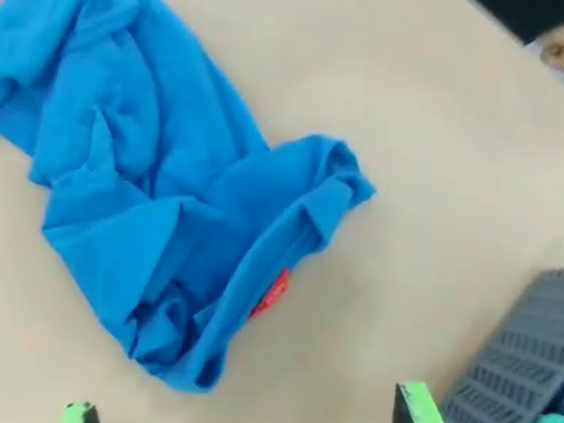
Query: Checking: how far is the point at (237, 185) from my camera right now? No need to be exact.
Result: 349 mm
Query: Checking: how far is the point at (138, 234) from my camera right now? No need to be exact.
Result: 330 mm
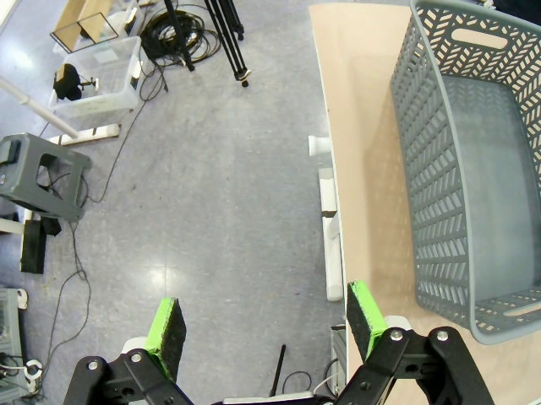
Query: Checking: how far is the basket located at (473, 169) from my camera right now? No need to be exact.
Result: 302 mm
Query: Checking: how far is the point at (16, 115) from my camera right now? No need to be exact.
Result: 1563 mm
